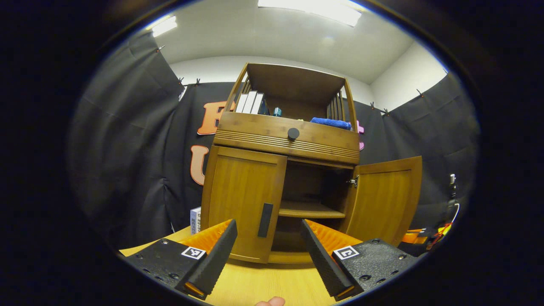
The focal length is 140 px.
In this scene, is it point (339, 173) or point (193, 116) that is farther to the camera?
point (193, 116)

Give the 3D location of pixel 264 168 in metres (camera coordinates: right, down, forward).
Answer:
(-0.022, 0.048, 0.457)

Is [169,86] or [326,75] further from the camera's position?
[169,86]

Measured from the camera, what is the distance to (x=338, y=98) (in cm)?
71.3

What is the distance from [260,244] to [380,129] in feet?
4.339

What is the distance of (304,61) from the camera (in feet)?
5.697

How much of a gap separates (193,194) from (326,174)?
97.4 cm

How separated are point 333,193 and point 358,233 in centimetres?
29.6

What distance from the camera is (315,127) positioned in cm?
47.8

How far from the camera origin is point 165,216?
0.761 metres

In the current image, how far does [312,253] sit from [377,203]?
0.337m

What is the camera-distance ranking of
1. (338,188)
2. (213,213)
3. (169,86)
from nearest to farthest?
(213,213)
(338,188)
(169,86)

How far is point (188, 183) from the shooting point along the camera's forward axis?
0.911 m

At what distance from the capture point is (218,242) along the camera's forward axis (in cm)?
8.9

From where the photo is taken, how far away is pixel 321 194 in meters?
0.756

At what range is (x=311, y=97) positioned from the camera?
854mm

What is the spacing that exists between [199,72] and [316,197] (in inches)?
100.72

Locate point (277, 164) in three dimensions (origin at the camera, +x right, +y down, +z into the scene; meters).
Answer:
(0.022, 0.035, 0.458)

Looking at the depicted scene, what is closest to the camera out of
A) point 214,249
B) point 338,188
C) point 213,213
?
point 214,249

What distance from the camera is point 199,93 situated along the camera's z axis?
101.6cm

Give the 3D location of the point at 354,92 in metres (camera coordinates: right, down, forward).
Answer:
(1.263, -1.078, 1.571)

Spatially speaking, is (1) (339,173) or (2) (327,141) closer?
(2) (327,141)

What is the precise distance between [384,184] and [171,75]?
1.526 meters
